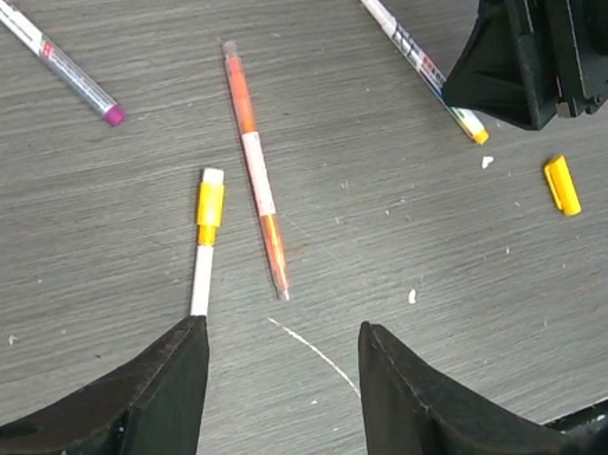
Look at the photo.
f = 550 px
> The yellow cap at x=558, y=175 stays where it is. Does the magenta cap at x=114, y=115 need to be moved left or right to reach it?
right
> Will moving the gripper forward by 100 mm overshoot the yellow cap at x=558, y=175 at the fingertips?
no
